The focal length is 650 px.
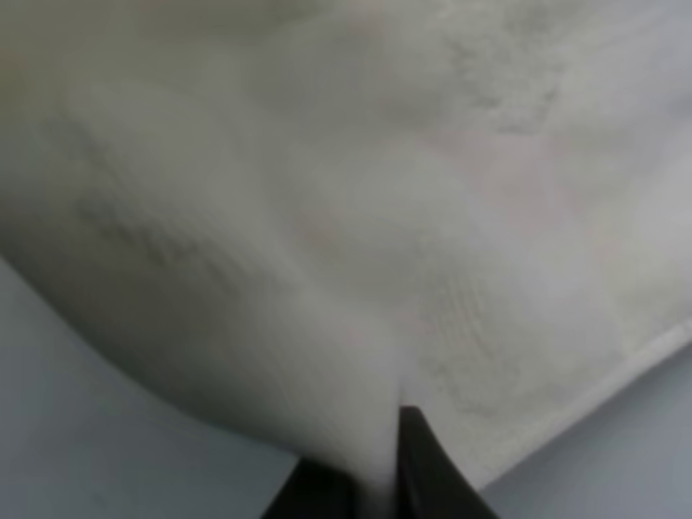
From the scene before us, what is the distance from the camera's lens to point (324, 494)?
0.088 m

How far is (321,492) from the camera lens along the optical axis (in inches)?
3.51
